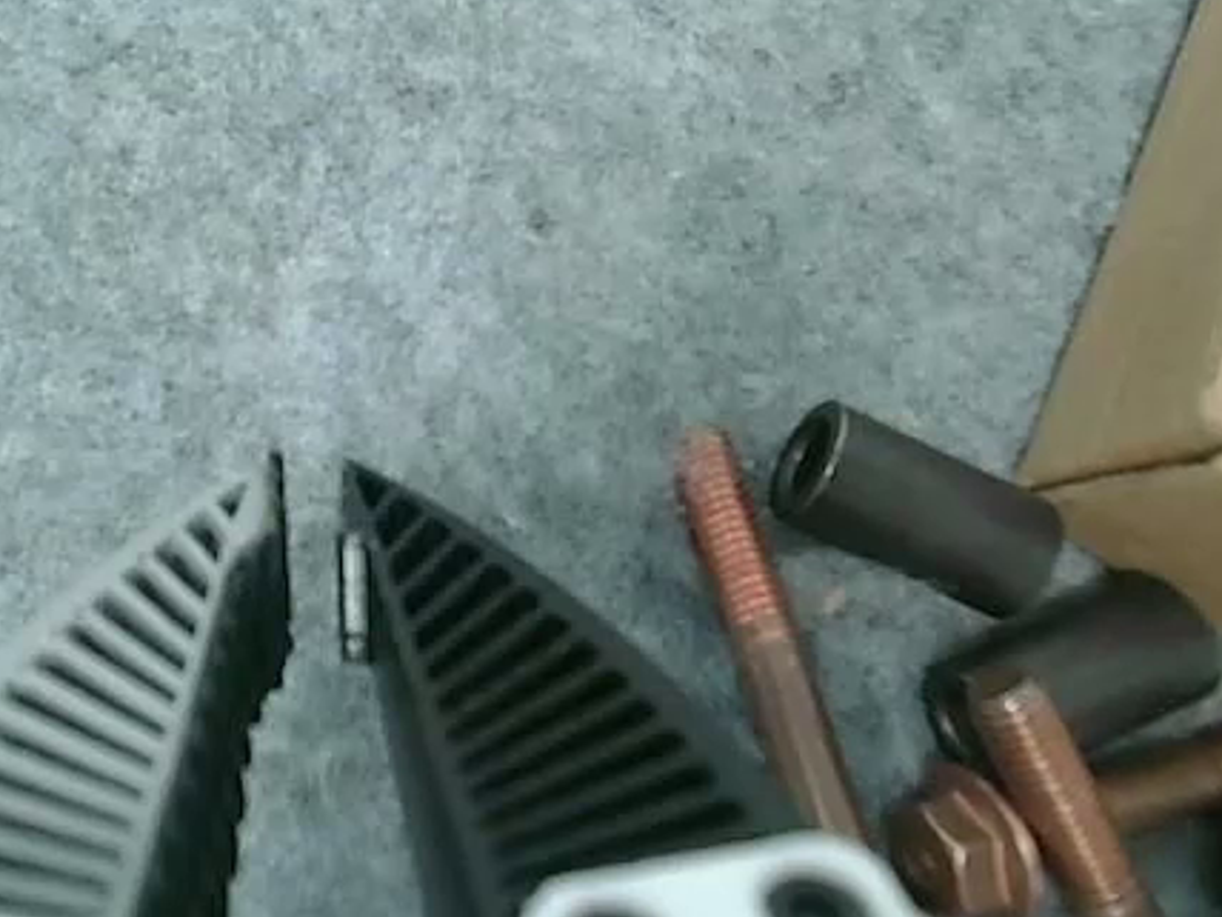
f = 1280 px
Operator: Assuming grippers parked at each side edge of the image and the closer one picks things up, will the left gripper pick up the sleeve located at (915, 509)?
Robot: no
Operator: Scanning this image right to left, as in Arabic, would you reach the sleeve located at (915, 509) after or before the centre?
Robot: before
